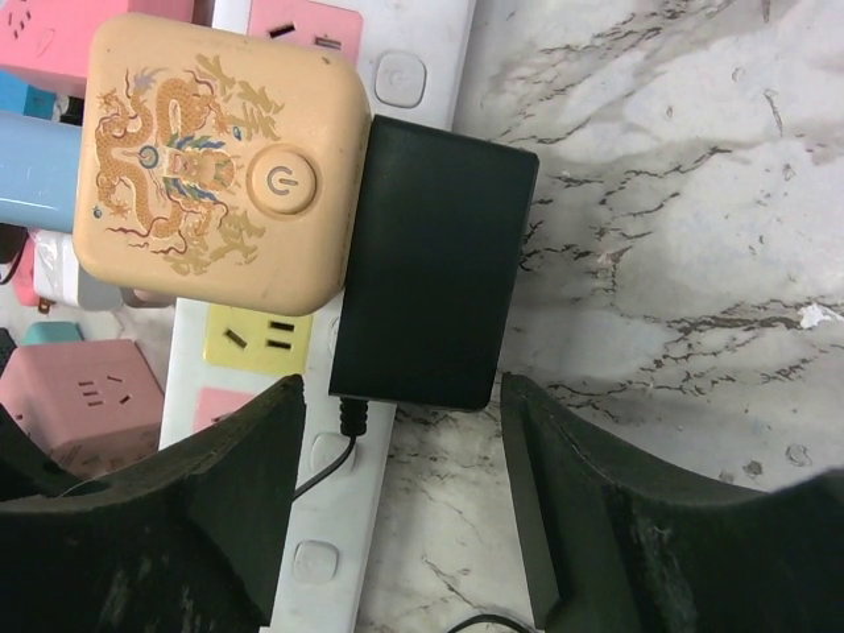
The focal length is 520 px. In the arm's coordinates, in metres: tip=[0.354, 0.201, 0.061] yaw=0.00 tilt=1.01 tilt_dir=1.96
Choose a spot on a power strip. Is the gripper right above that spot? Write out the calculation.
Power strip: at (332, 520)
Where the gripper would land: (405, 387)
Offset right in the picture ≈ -0.049 m
Offset up in the picture ≈ -0.054 m
Picture right, in the arm's axes = (cos(yaw), sin(yaw)) = (cos(0.00), sin(0.00)) = (1.000, 0.000)
Picture up, in the arm's axes = (-sin(yaw), cos(yaw)) = (0.000, 1.000)
Move = offset right × picture right + offset up × picture up = -0.049 × (1.000, 0.000) + (-0.054) × (0.000, 1.000) = (-0.049, -0.054) m
Goal = tip + move = (0.354, 0.201) + (-0.049, -0.054) = (0.305, 0.147) m
Length of the move = √((-0.049)² + (-0.054)²) = 0.073 m
Lined up (within 0.02 m)? 0.073 ≥ 0.02, so no
